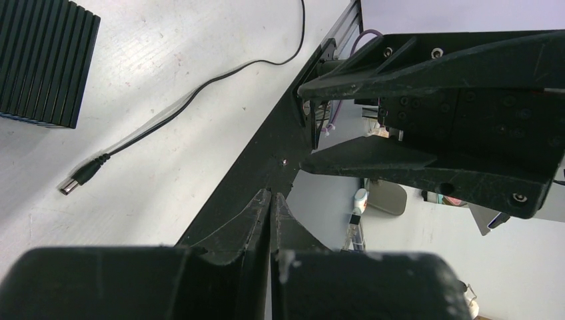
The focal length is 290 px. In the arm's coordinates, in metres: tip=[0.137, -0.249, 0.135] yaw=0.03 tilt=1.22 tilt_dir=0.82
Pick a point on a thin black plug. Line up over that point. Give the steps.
Thin black plug: at (88, 169)
Where the gripper would land: (119, 172)
Offset right in the picture ≈ -0.024 m
Offset up in the picture ≈ 0.007 m
Picture right, in the arm's axes = (cos(yaw), sin(yaw)) = (cos(0.03), sin(0.03)) = (1.000, 0.030)
Picture up, in the arm's axes = (-sin(yaw), cos(yaw)) = (-0.030, 1.000)
Move = offset right × picture right + offset up × picture up = -0.024 × (1.000, 0.030) + 0.007 × (-0.030, 1.000) = (-0.024, 0.006) m
Target = tip + move = (0.137, -0.249) + (-0.024, 0.006) = (0.113, -0.243) m
Length of the move = √((-0.024)² + 0.006²) = 0.025 m
Lined up before the move (within 0.02 m)? 0.025 ≥ 0.02, so no
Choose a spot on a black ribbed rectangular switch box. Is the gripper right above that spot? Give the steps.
Black ribbed rectangular switch box: at (48, 27)
Where the gripper would land: (119, 172)
Offset right in the picture ≈ -0.049 m
Offset up in the picture ≈ 0.083 m
Picture right, in the arm's axes = (cos(yaw), sin(yaw)) = (cos(0.03), sin(0.03)) = (1.000, 0.030)
Picture up, in the arm's axes = (-sin(yaw), cos(yaw)) = (-0.030, 1.000)
Move = offset right × picture right + offset up × picture up = -0.049 × (1.000, 0.030) + 0.083 × (-0.030, 1.000) = (-0.051, 0.082) m
Target = tip + move = (0.137, -0.249) + (-0.051, 0.082) = (0.086, -0.167) m
Length of the move = √((-0.051)² + 0.082²) = 0.097 m
Lined up (within 0.02 m)? 0.097 ≥ 0.02, so no
